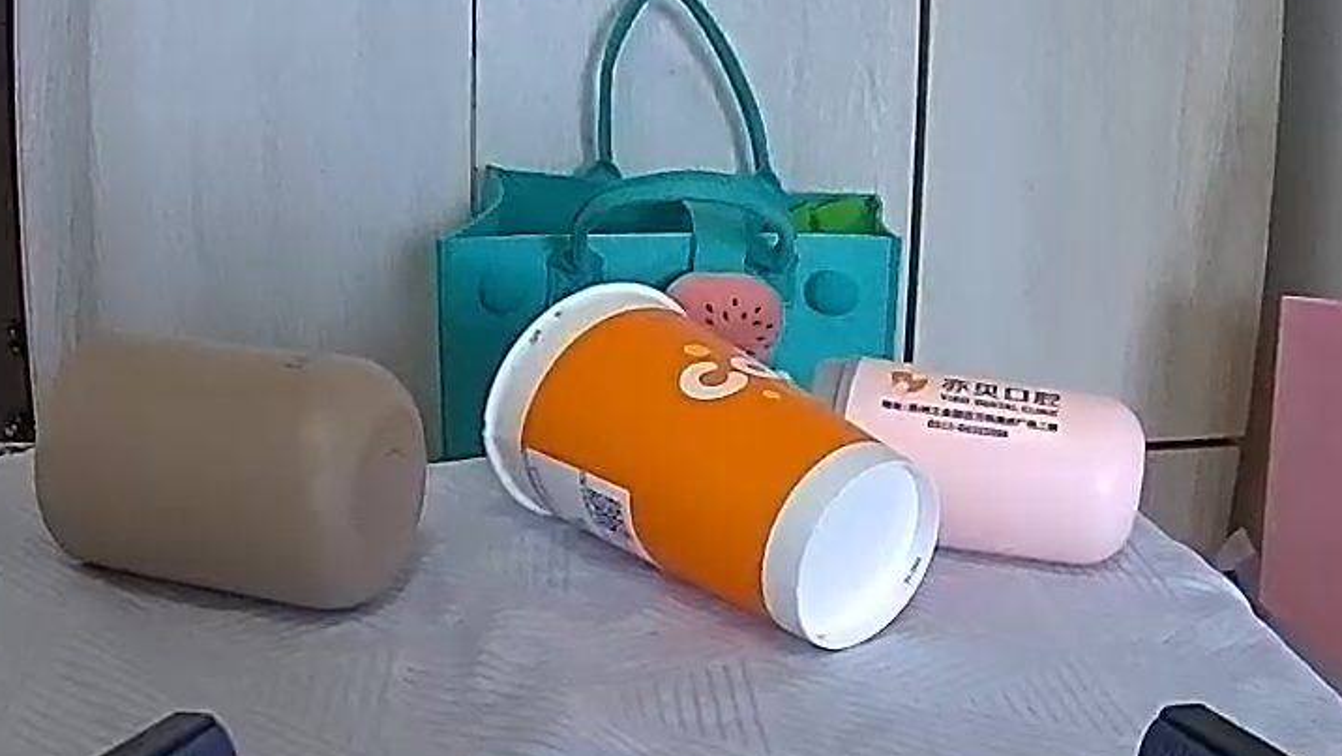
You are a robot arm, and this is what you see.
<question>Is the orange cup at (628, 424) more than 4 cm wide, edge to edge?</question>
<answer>yes</answer>
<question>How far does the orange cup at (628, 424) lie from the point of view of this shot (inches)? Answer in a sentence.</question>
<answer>The distance between the lens and the orange cup at (628, 424) is 17 in.</answer>
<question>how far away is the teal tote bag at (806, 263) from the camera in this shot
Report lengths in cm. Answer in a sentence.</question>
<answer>The teal tote bag at (806, 263) sits 87 cm from the camera.</answer>
